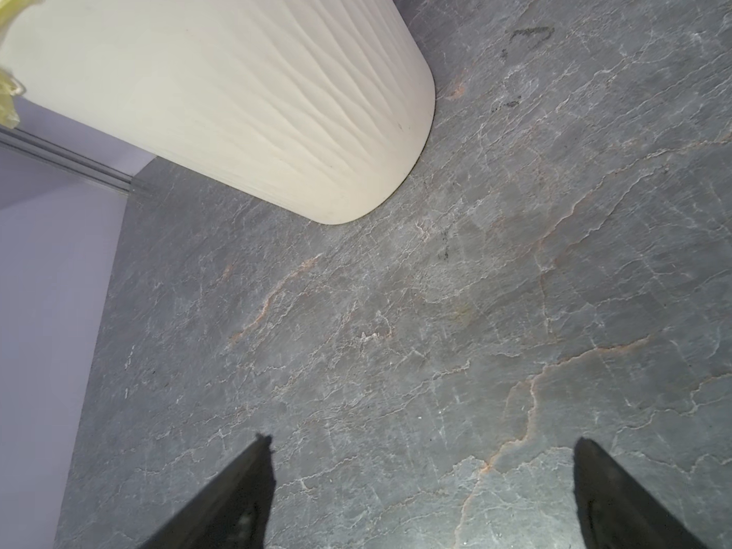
Find the depth of point (x=363, y=36).
Answer: 25.9 centimeters.
Find which of point (x=665, y=484) and point (x=256, y=485) lies farther from the camera.
Answer: Point (x=665, y=484).
How far off is point (x=43, y=33) from whoever took this picture?
Answer: 19.0 centimeters.
Tell me whether point (x=497, y=278) is closer to the camera than point (x=82, y=80).
Answer: No.
From where this photo was taken, how far away is point (x=504, y=71)?
Answer: 30.8 centimeters.
Let me check the distance from point (x=82, y=80) to point (x=665, y=484).
Answer: 38.4 centimeters.
